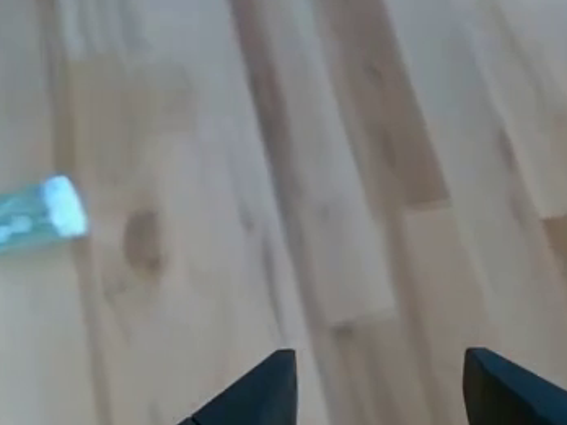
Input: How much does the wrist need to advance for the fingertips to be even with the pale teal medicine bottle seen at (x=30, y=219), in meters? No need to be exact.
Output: 0.12 m
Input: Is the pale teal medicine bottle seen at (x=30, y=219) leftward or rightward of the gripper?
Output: left
